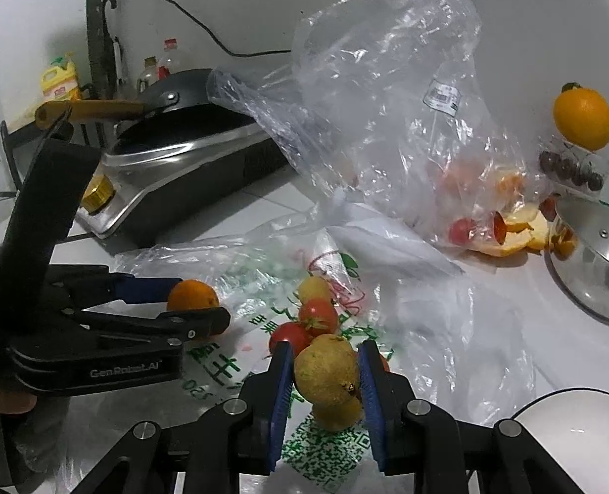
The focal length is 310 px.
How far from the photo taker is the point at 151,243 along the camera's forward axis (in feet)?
1.04

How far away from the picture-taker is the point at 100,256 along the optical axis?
1.024 ft

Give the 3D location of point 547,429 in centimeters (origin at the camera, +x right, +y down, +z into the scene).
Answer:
(13.9, 10.3, 11.0)

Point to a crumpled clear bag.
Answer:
(379,109)

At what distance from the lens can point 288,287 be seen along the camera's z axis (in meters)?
0.24

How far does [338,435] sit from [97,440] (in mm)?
157

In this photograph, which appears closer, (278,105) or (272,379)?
(272,379)

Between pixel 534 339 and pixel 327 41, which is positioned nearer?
pixel 534 339

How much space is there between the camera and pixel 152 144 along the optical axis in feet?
1.13

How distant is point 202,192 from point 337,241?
0.20m

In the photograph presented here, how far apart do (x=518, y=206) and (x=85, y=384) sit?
41.6cm

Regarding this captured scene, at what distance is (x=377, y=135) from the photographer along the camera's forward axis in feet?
0.86

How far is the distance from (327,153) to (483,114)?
0.17 meters

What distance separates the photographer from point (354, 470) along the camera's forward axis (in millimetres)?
129

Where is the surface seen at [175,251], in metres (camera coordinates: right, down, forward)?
(-0.111, 0.003, 0.246)

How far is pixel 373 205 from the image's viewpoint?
270 mm

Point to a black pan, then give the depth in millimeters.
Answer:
(171, 100), 403 millimeters

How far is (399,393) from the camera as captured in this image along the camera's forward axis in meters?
0.08

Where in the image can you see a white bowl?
(577, 440)

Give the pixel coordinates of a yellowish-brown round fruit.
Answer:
(327, 371)

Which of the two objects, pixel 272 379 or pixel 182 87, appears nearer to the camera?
pixel 272 379
